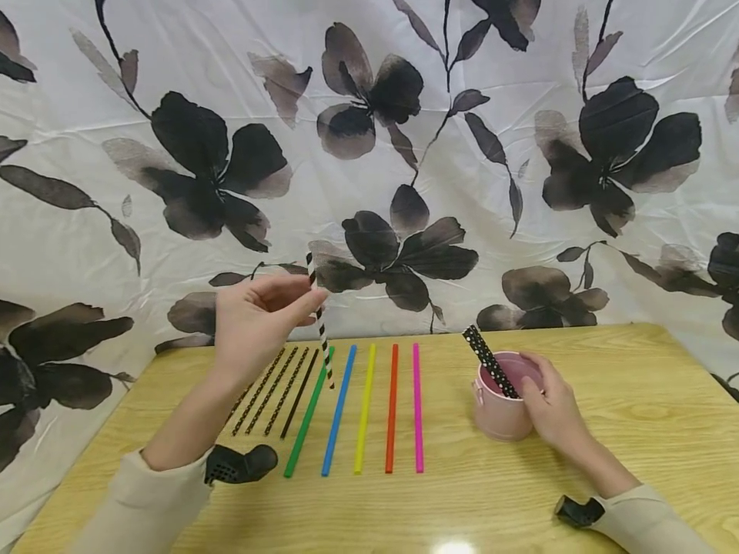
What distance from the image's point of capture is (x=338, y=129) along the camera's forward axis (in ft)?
1.777

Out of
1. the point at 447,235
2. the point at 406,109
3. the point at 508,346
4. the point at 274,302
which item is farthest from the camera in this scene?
the point at 508,346

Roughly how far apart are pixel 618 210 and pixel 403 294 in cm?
39.3

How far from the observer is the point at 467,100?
0.501 metres

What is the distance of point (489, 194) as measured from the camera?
0.560 metres

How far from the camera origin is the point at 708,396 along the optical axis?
0.544m

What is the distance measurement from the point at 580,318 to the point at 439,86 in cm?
55.0

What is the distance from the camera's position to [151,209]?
61.2 centimetres

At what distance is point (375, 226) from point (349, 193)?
0.240 ft

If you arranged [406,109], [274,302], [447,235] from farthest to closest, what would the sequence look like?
[447,235]
[406,109]
[274,302]

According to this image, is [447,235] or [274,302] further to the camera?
[447,235]

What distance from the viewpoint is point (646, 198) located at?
0.509 metres

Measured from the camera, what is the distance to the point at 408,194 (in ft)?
1.960

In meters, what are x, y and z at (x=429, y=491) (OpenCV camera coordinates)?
(0.080, 0.312, 0.484)

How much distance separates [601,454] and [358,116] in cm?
57.7

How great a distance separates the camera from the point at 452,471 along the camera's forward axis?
1.649 feet

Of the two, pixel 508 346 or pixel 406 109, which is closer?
pixel 406 109

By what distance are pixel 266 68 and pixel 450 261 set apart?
418 millimetres

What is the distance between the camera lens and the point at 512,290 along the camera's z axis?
691 millimetres

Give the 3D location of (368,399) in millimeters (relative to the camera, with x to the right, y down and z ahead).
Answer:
(0, 222, 618)

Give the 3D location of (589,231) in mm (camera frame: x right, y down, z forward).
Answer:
(386, -90, 614)

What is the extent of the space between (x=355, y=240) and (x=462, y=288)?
0.746ft

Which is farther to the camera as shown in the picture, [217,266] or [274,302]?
[217,266]
